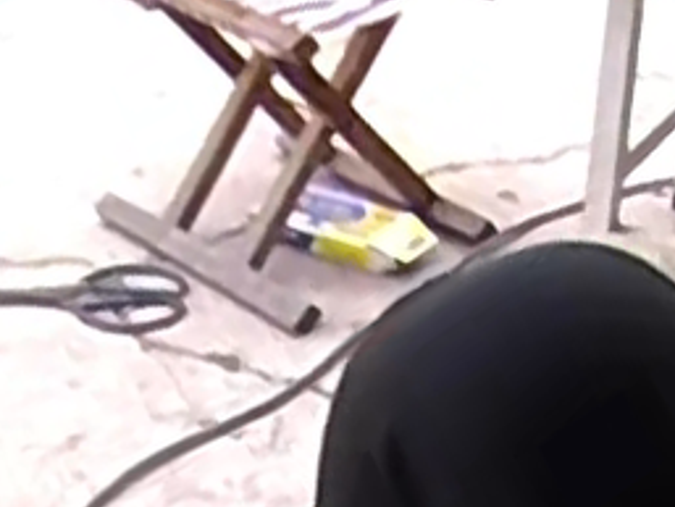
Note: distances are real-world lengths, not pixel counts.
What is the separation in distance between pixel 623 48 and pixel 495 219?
32.1cm

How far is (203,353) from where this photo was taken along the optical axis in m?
1.34

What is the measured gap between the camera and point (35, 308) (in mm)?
1400

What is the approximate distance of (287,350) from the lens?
4.370ft

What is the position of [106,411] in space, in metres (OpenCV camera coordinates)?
(-0.183, 0.125, 1.255)

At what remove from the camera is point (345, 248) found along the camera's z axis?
1.47 metres

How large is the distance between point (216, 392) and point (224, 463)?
93mm

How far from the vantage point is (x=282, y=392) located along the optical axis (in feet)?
4.17

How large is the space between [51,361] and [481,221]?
0.46m

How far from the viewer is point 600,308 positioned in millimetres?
484

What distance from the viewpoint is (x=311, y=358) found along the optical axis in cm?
131.7

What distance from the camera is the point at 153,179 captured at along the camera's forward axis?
181.8 cm

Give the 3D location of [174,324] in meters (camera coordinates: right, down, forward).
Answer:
(-0.140, 0.061, 1.369)

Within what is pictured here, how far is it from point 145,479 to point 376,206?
41.8 cm

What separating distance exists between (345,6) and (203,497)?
1.510 feet

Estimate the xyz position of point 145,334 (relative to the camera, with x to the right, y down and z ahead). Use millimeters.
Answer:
(-163, 69, 1351)

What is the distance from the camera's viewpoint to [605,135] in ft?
4.49
